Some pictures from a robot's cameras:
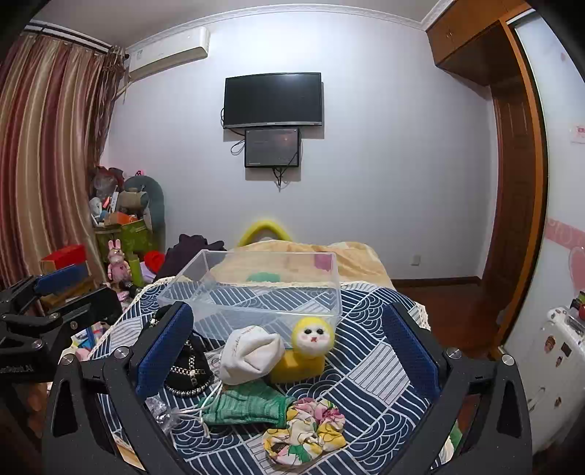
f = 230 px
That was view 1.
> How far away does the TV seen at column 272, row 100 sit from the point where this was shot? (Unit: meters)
1.39
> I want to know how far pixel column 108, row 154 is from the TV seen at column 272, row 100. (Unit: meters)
1.72
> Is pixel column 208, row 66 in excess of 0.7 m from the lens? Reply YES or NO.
YES.
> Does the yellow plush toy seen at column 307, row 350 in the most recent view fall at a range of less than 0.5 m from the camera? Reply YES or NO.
YES.
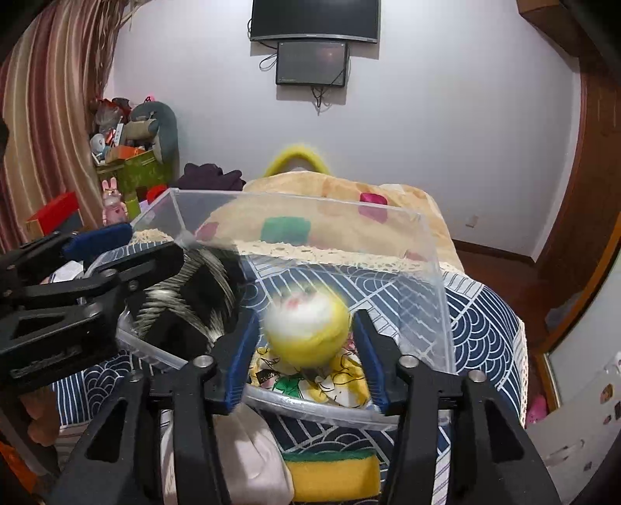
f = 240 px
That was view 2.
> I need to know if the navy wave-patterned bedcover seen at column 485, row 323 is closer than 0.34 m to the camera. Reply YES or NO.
YES.
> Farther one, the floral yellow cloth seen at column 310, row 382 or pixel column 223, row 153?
pixel column 223, row 153
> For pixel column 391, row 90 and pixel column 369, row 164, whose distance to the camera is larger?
pixel column 369, row 164
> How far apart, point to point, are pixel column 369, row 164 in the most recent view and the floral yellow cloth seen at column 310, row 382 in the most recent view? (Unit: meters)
1.46
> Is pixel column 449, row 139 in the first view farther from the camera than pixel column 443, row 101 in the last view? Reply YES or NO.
YES.
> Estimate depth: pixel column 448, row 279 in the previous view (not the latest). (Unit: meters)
1.74
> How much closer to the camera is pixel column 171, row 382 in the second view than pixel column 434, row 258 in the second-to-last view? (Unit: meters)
1.63
